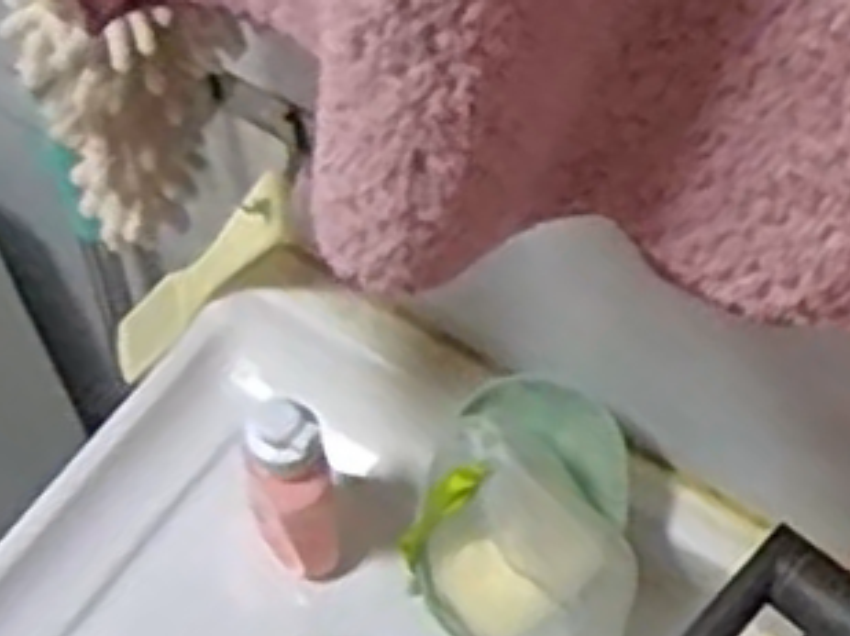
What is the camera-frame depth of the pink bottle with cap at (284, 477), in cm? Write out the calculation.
Opposite edges: (275, 397), (308, 580)
Actual span across the line of sight ≈ 8.1 cm
Span in the image = sqrt((308 - 275)^2 + (580 - 397)^2) = 186 px
Focal length ≈ 1600 px
Distance from the camera = focal length * actual span / span in the image = 1600 * 8.1 / 186 = 69.7 cm
